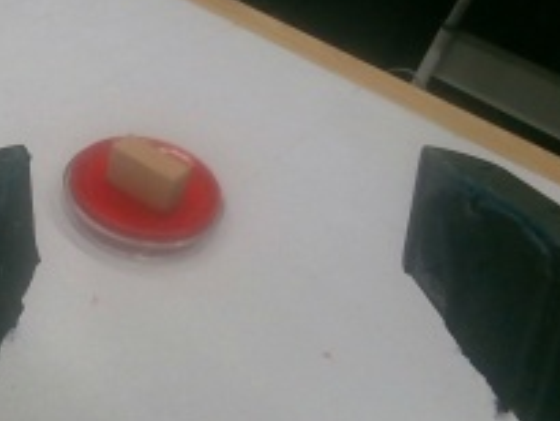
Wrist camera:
If I'm looking through this camera, how far away is the spot at (550, 135)? [centimeters] Just the number. 171.6
Could you check which is nearer to the camera, the spot at (17, 381) or the spot at (143, 203)? spot at (17, 381)
Estimate the distance from the camera to the spot at (105, 364). [centimeters] Just the number. 22.1
